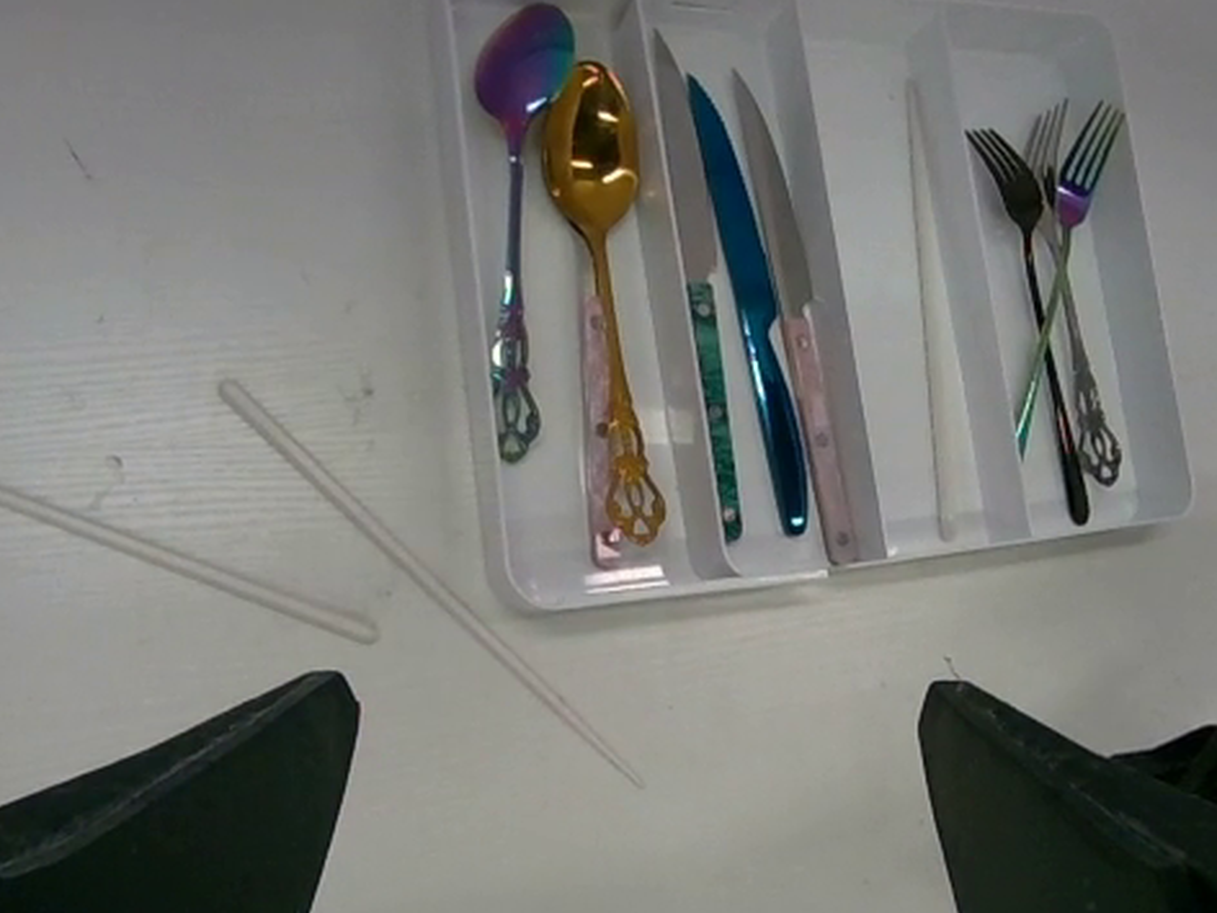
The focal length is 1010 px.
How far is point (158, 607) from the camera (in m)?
0.371
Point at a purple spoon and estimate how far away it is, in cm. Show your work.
Position in the image: (527, 52)
Endpoints: (493, 401), (530, 6)
Apparent size = √((530 - 493)² + (401 - 6)²) = 397 px
Physical size ≈ 17.2 cm
Depth = focal length · physical size / apparent size = 1010 · 17.2 / 397 = 43.8 cm
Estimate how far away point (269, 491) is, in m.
0.388
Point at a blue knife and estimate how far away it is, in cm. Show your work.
Position in the image: (733, 212)
Endpoints: (711, 98), (804, 529)
Apparent size = √((804 - 711)² + (529 - 98)²) = 441 px
Physical size ≈ 20.3 cm
Depth = focal length · physical size / apparent size = 1010 · 20.3 / 441 = 46.5 cm
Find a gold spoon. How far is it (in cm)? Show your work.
Position in the image: (591, 148)
Endpoints: (583, 63), (620, 528)
Apparent size = √((620 - 583)² + (528 - 63)²) = 466 px
Physical size ≈ 19.4 cm
Depth = focal length · physical size / apparent size = 1010 · 19.4 / 466 = 42.0 cm
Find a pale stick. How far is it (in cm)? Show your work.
Position in the image: (235, 398)
Endpoints: (222, 383), (637, 785)
Apparent size = √((637 - 222)² + (785 - 383)²) = 578 px
Physical size ≈ 22.9 cm
Depth = focal length · physical size / apparent size = 1010 · 22.9 / 578 = 40.0 cm
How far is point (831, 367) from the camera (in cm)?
45.7
